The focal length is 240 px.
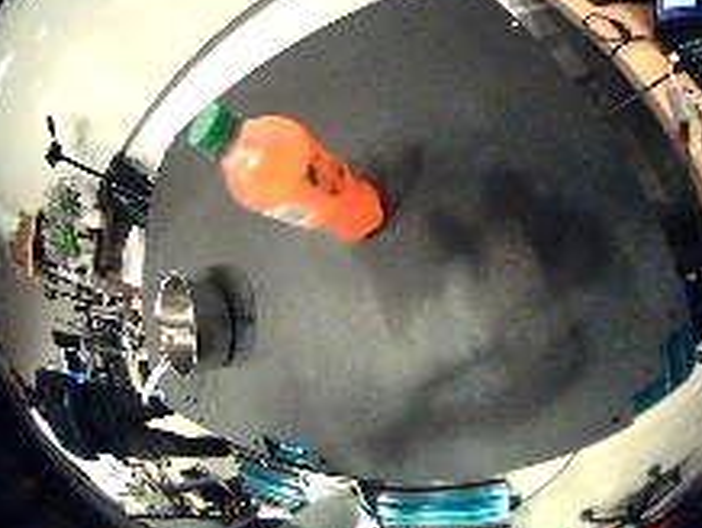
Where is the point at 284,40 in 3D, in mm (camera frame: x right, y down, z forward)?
(-220, -585, 478)

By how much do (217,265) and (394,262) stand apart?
0.359 m

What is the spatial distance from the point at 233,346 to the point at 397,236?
34.1 centimetres

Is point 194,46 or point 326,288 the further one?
point 194,46

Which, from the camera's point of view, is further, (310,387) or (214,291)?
(214,291)

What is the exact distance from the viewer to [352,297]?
31.2 cm

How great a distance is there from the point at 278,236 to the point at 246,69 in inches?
23.26

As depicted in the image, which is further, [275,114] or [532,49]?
[275,114]

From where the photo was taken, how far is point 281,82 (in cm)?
46.2

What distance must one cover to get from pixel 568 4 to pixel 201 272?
3.060 ft

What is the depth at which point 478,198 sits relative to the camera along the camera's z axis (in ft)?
0.795

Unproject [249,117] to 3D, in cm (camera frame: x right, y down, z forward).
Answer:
(-26.2, -32.8, 49.9)

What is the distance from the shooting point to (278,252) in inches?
15.12

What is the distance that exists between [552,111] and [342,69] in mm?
383

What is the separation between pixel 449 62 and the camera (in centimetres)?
26.2

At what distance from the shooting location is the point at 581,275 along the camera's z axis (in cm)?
18.5

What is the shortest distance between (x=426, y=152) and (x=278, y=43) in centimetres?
59.4

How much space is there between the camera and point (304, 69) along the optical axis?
42.8 centimetres

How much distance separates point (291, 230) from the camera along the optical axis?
375 mm

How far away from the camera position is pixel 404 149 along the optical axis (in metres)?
0.291

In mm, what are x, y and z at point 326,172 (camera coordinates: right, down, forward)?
(-20, -67, 173)

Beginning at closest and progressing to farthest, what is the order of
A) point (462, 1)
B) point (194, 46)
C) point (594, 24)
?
point (594, 24) → point (462, 1) → point (194, 46)

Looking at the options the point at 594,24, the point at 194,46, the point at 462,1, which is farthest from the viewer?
the point at 194,46
